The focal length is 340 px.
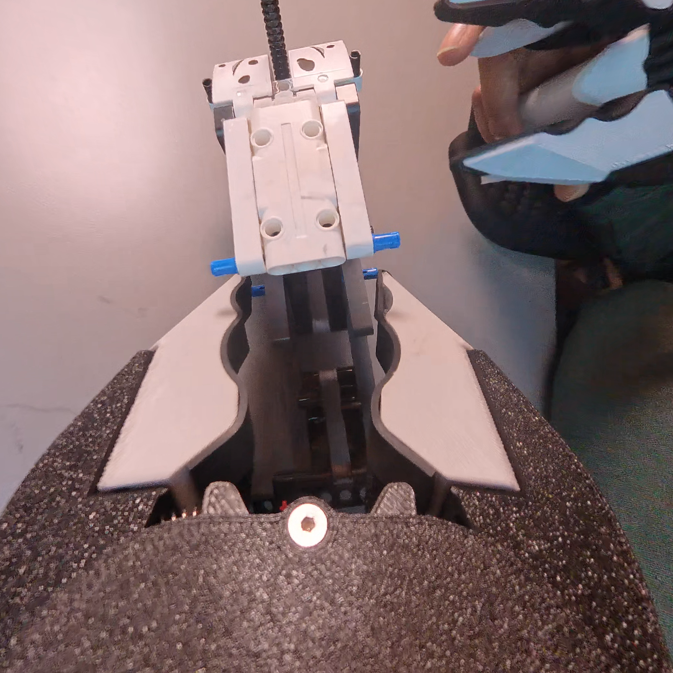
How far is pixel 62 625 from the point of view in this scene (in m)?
0.043

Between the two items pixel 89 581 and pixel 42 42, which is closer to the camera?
pixel 89 581

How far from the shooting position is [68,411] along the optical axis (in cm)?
12.8

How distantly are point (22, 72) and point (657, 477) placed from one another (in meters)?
0.387

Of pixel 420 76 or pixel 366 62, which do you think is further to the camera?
pixel 420 76

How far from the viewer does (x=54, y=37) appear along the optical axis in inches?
6.37

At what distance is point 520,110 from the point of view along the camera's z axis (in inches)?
7.38

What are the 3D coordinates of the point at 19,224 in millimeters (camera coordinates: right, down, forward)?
(-137, -49, 134)

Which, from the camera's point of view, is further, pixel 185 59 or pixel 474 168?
pixel 185 59

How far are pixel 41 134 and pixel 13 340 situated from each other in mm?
102

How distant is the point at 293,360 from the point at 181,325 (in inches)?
3.37

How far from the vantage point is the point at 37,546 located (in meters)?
0.053

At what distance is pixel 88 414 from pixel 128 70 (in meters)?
0.213

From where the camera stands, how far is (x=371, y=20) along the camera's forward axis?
0.321 meters

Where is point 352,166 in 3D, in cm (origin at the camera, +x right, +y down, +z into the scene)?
(0.5, -5.2, 9.9)

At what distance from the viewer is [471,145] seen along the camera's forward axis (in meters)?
0.302

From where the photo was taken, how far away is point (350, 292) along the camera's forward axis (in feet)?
0.442
